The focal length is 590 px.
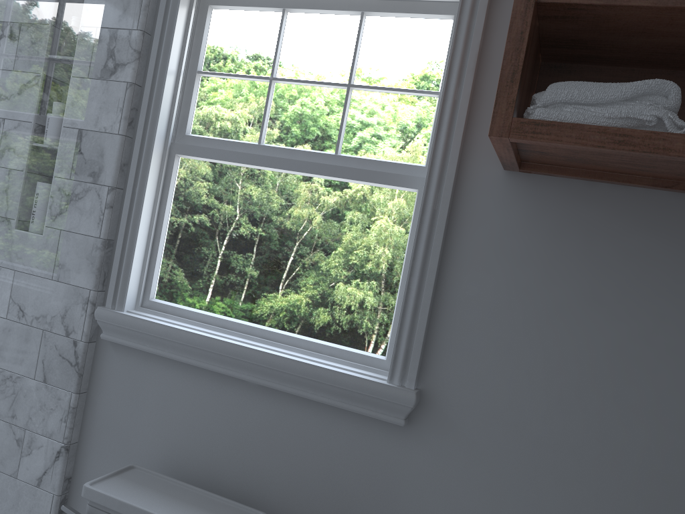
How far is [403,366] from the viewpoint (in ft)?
4.92

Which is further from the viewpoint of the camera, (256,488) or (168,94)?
(168,94)

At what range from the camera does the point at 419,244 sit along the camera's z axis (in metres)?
1.51

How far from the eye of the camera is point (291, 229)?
14.1 meters

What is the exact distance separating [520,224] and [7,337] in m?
3.73

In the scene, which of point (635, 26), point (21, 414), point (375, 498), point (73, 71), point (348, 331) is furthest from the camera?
point (348, 331)

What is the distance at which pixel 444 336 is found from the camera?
4.90 feet

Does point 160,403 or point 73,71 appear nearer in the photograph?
point 160,403

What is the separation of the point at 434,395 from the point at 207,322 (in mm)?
710

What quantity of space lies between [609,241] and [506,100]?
1.57ft

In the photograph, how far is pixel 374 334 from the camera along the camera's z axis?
1364 cm

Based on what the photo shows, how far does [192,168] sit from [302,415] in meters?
13.1

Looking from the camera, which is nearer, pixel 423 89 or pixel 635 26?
pixel 635 26

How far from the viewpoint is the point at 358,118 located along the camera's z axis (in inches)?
573

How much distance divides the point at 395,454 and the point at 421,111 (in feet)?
45.0

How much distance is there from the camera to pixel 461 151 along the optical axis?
1.50 m

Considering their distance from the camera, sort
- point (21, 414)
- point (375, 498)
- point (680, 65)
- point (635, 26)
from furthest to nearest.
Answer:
point (21, 414)
point (375, 498)
point (680, 65)
point (635, 26)

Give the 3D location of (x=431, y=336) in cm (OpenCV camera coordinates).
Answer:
(23, 20, 150)

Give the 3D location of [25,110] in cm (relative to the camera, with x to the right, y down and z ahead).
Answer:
(-246, -113, 460)

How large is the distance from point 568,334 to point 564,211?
0.95 feet

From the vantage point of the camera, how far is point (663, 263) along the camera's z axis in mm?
1334

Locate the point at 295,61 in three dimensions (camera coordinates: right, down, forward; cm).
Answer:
(-117, -484, 1469)

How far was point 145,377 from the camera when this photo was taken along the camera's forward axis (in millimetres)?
1796
